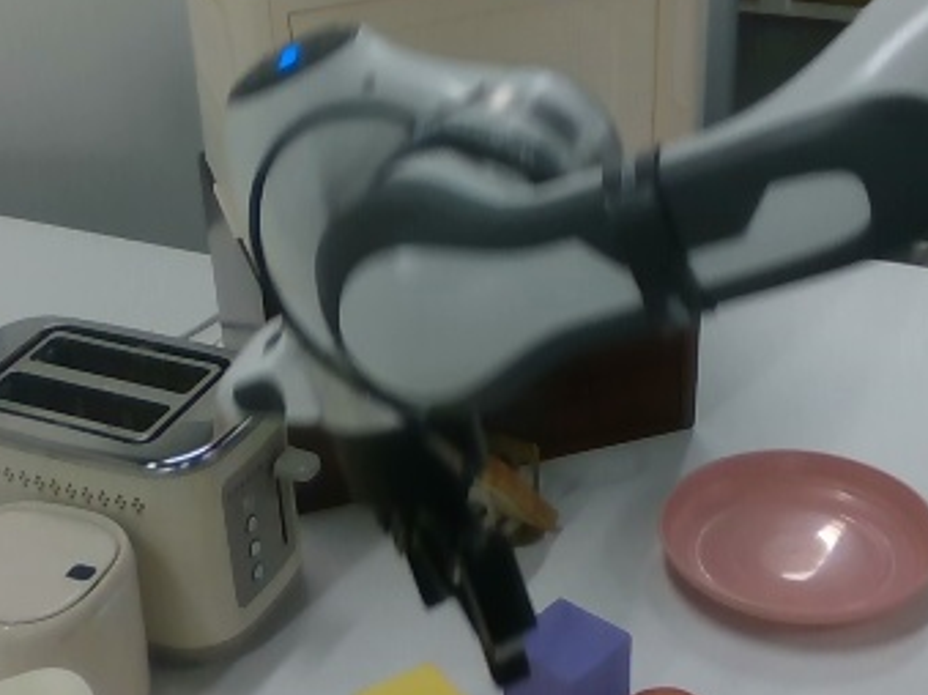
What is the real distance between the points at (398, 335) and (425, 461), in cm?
17.7
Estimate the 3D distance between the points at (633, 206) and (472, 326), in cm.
8.0
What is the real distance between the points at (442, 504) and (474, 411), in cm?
5.0
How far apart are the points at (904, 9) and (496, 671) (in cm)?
41.4
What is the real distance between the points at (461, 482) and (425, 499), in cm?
2.0
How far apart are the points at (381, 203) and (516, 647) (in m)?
0.303
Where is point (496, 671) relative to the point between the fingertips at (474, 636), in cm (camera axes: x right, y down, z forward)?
0.7, 1.2, -4.9
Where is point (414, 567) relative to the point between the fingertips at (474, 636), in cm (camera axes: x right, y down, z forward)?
-3.2, -3.6, 2.2
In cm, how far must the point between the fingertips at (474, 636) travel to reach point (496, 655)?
5.9
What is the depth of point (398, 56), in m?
0.755
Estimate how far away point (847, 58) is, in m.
0.604
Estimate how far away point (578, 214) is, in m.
0.629
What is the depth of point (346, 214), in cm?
67.6
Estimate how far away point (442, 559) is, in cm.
86.6
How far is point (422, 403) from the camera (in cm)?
81.1
